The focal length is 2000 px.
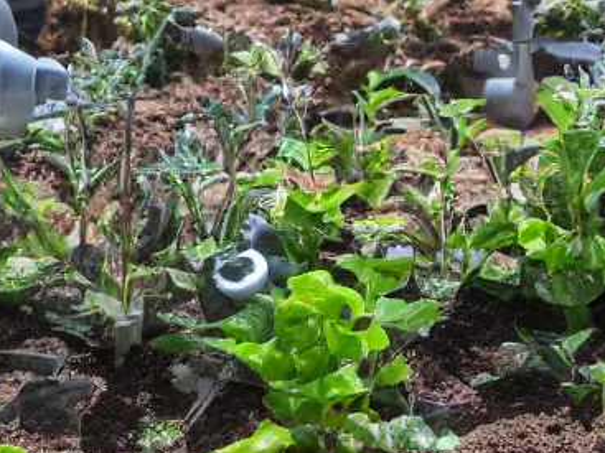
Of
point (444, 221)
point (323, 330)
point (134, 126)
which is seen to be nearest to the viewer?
point (323, 330)

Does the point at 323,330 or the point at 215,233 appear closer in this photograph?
the point at 323,330

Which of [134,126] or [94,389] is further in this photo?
[134,126]

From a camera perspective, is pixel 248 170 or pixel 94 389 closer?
pixel 94 389

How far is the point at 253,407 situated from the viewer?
3447mm

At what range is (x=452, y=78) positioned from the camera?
4.91 meters

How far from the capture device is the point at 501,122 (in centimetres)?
456

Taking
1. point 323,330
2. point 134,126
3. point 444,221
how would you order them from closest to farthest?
point 323,330, point 444,221, point 134,126

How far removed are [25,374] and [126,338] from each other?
0.19 m

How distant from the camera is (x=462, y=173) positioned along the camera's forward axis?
4219 millimetres

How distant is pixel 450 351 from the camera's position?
143 inches

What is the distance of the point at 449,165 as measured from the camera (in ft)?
12.5

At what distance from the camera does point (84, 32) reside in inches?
199

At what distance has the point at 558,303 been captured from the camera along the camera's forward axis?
358 cm

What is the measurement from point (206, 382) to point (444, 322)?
0.51 metres

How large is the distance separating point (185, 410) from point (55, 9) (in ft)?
6.33

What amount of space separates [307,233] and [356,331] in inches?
19.0

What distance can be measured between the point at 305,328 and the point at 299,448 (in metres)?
0.23

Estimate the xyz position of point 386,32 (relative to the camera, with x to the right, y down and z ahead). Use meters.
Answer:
(0.20, -0.46, 4.76)

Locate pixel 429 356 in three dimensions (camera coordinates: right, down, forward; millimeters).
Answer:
(228, 234, 3598)

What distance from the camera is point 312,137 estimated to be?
4.09 m

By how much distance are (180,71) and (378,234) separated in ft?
4.20

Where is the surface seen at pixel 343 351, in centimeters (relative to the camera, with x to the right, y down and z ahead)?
(6, 19, 307)
